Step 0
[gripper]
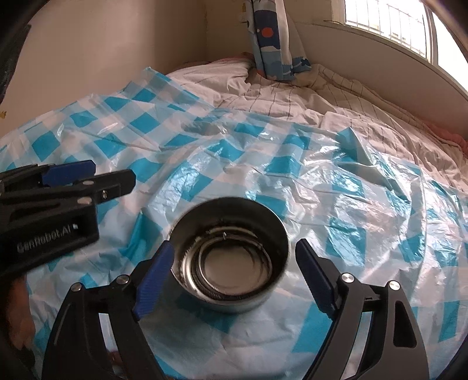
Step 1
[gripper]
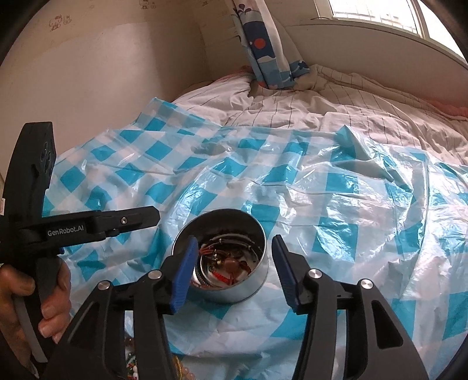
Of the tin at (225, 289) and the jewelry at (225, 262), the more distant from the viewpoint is the jewelry.
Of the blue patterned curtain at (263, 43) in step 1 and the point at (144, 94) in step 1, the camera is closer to the blue patterned curtain at (263, 43) in step 1.
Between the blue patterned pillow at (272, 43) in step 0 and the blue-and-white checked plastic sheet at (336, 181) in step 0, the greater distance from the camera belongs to the blue patterned pillow.
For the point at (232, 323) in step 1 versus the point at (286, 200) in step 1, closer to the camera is the point at (232, 323) in step 1.
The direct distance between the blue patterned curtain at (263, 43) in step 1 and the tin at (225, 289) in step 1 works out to 89.9 cm.
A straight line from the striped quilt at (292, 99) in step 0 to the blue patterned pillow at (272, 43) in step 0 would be 31.8 cm long.
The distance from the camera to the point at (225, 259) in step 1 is 19.2 cm.
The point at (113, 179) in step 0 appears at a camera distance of 9.9 cm.
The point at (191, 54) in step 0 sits 77.6 cm from the camera.
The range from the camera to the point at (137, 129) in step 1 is 47.1 cm.
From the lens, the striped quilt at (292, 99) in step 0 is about 55.4 cm away.
